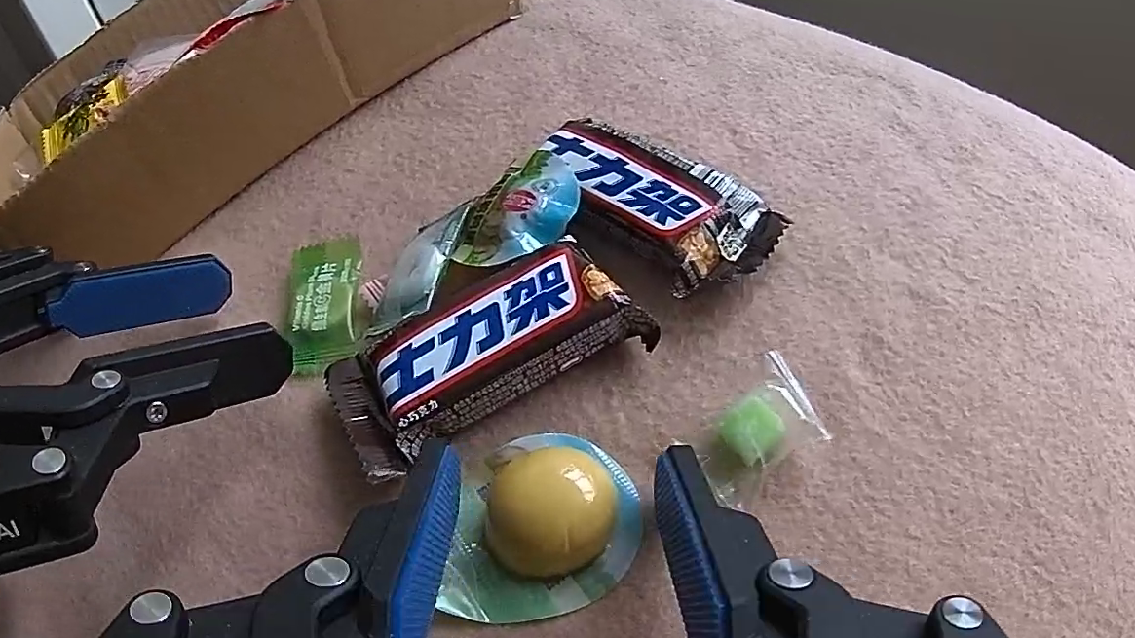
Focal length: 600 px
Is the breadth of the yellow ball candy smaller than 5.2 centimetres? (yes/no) yes
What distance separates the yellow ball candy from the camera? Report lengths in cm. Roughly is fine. 11 centimetres
